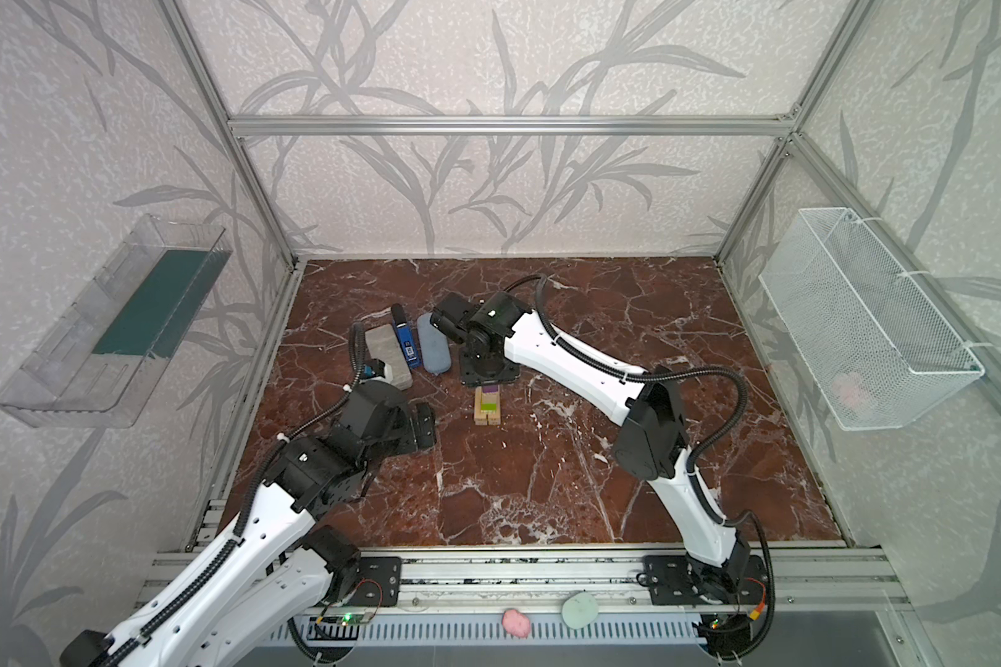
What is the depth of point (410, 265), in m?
1.23
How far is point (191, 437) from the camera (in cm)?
87.9
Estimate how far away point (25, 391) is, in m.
0.56
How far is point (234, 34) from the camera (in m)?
0.84
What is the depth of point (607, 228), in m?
1.23
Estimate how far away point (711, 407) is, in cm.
96.2
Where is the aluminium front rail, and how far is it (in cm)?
(529, 582), 76.6 cm
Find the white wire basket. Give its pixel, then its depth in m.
(895, 369), 0.613 m
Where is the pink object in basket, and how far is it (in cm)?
(846, 385), 77.1 cm
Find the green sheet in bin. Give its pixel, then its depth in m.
(165, 306), 0.657 m
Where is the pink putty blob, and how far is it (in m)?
(517, 624), 0.694 m
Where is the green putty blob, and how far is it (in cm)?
(580, 611), 70.5 cm
